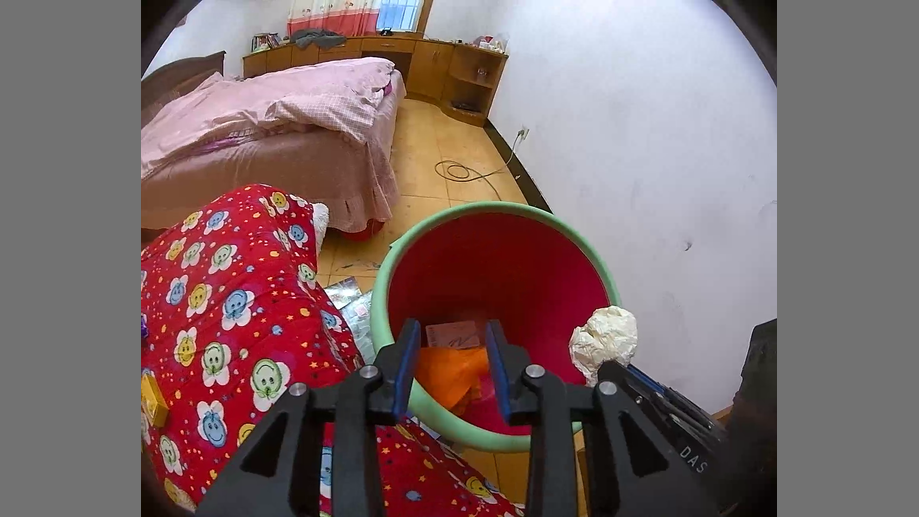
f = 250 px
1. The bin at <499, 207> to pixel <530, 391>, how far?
~22.1 cm
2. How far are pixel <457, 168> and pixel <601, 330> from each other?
~148.8 cm
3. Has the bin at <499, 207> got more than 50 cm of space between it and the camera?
nope
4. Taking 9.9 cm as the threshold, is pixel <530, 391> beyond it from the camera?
nope
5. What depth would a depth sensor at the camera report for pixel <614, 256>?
~79.6 cm
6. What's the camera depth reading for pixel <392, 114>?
~100.0 cm
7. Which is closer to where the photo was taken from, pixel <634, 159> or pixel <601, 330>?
pixel <601, 330>
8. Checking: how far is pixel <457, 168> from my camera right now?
~147.9 cm
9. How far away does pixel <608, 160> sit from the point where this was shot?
~79.7 cm
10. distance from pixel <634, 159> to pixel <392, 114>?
~107.9 cm
